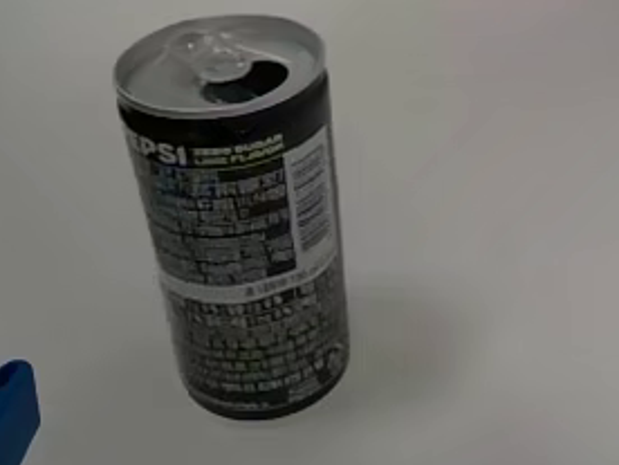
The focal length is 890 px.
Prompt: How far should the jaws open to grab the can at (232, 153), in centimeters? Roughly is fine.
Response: 5

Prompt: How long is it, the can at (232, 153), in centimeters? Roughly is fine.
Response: 11

